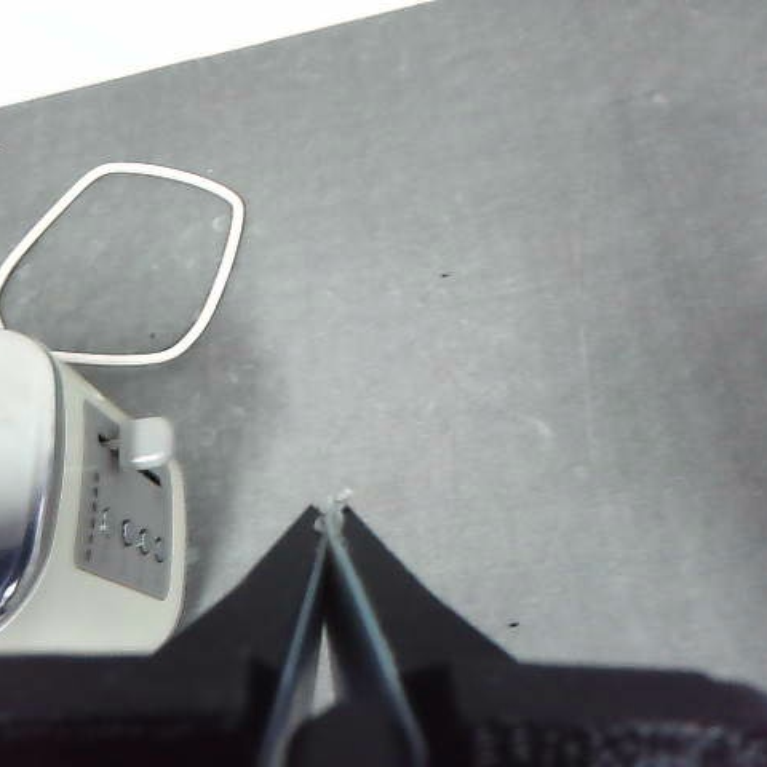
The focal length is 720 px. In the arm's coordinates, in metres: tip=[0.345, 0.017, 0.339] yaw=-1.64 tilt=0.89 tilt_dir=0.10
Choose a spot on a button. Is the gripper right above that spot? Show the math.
Button: at (147, 443)
Going straight down, the gripper lands at: (445, 696)
Error right in the image ≈ -0.129 m
Error up in the image ≈ 0.100 m
Image right, in the arm's axes = (cos(yaw), sin(yaw)) = (cos(-1.64), sin(-1.64)) = (-0.069, -0.998)
Image up, in the arm's axes = (-sin(yaw), cos(yaw)) = (0.998, -0.069)
Move = error right × image right + error up × image up = -0.129 × (-0.069, -0.998) + 0.100 × (0.998, -0.069) = (0.109, 0.122) m
New position = tip + move = (0.345, 0.017) + (0.109, 0.122) = (0.454, 0.139) m
Length of the move = √(0.109² + 0.122²) = 0.164 m
Lined up (within 0.02 m)? 0.164 ≥ 0.02, so no
